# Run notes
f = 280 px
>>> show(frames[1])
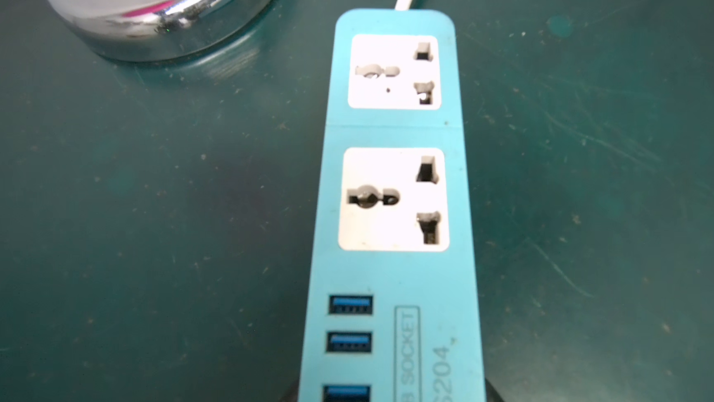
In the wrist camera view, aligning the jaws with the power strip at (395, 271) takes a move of 0.0 centimeters right and 4.3 centimeters up.
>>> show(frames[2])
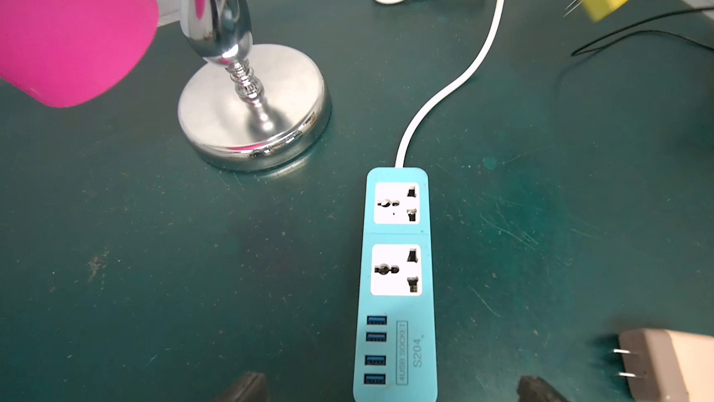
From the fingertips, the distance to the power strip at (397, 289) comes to 8.6 centimeters.
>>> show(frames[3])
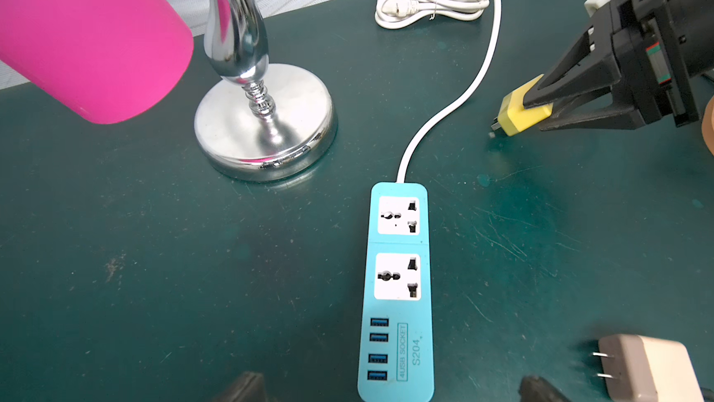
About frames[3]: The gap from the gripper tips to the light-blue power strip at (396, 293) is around 10.3 centimeters.
